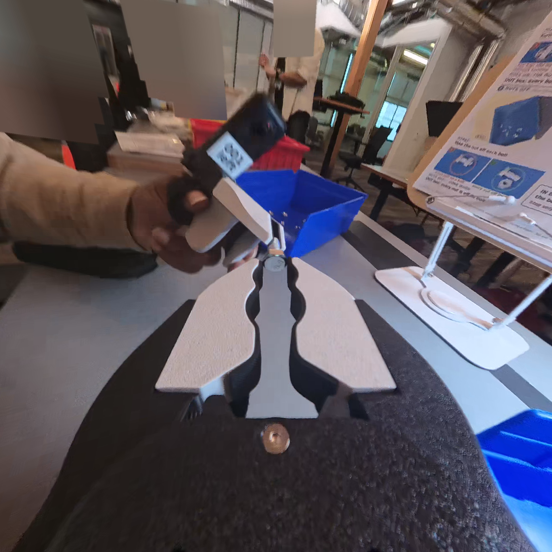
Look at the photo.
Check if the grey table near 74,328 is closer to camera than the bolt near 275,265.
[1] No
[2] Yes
[1]
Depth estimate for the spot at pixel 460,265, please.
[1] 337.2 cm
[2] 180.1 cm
[2]
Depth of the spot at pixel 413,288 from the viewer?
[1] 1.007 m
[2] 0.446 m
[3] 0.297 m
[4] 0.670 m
[2]
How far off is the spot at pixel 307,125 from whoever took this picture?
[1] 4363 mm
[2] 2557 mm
[2]
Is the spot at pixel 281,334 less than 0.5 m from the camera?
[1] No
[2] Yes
[2]
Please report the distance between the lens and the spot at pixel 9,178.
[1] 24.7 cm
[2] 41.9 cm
[1]
